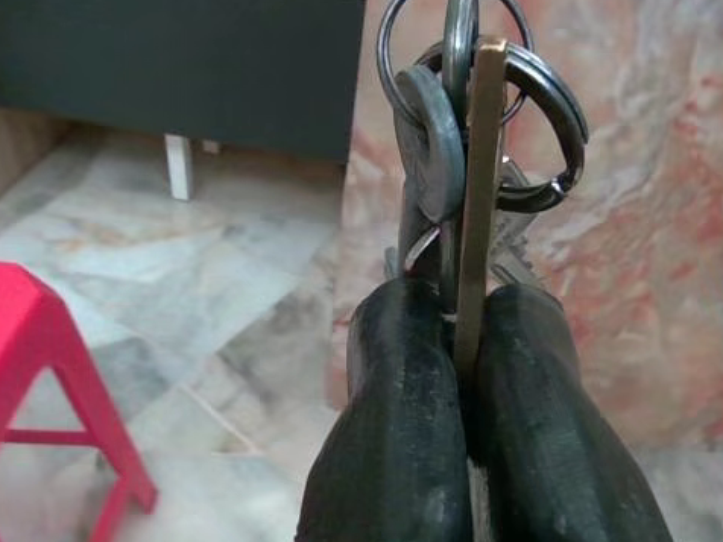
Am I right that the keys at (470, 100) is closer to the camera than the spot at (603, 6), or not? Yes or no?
Yes.
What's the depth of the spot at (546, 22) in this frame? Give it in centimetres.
I'd say 48 cm.
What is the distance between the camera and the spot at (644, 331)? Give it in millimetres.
Roughly 647 mm.
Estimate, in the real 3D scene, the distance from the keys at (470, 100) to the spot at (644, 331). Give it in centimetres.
Looks like 65 cm.
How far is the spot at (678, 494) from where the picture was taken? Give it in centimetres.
Depth: 96 cm.
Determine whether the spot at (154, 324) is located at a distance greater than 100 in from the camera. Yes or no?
No.
